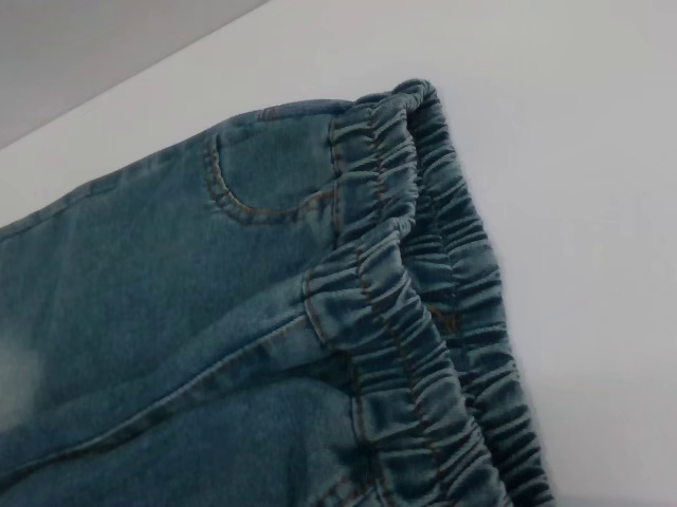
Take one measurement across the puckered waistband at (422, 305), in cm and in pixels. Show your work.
Real size ≈ 7.6 cm
Edges: (317, 330), (500, 287)
Apparent size = √((500 − 317)² + (330 − 287)²) = 188 px
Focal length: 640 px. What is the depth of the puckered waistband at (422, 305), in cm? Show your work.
Depth = focal length × real size ÷ apparent size = 640 × 7.6 ÷ 188 = 25.9 cm
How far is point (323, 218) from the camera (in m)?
0.307
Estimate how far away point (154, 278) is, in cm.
34.5
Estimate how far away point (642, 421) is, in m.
0.216
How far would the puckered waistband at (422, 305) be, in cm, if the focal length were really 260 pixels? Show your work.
Depth = focal length × real size ÷ apparent size = 260 × 7.6 ÷ 188 = 10.5 cm
